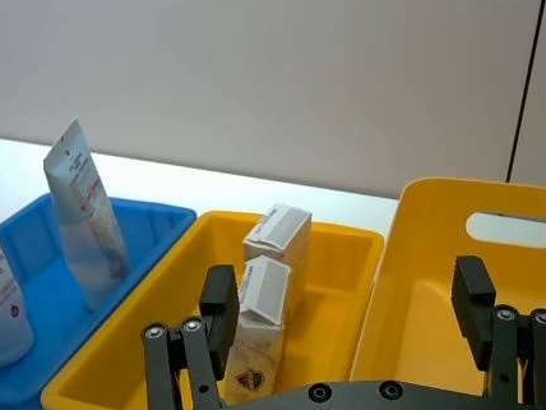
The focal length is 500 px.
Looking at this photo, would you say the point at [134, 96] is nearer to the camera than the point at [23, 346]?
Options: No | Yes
No
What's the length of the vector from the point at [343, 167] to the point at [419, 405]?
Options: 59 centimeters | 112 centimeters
59 centimeters
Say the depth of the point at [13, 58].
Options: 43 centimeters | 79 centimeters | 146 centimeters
79 centimeters
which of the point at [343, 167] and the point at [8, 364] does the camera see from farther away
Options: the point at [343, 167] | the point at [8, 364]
the point at [343, 167]
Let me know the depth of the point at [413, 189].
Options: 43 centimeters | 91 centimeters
43 centimeters
